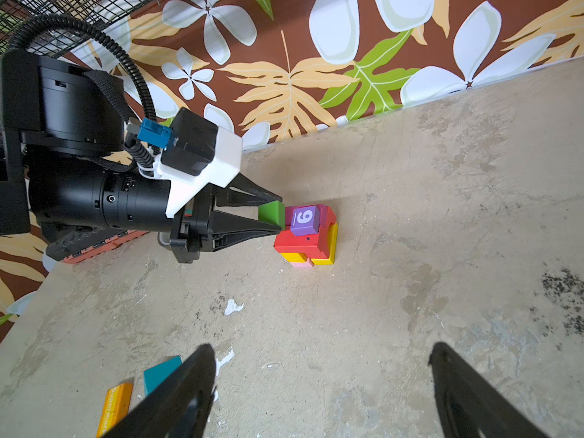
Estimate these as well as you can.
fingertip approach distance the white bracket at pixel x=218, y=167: 11.1 cm
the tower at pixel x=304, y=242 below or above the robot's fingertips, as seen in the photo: above
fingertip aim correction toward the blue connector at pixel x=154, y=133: left 10.6 cm, up 6.1 cm
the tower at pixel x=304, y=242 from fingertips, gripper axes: left 1.6 cm, down 6.9 cm, forward 18.6 cm
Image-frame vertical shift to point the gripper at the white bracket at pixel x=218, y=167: up
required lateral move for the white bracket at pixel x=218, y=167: left
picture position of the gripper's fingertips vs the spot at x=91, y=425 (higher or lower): higher
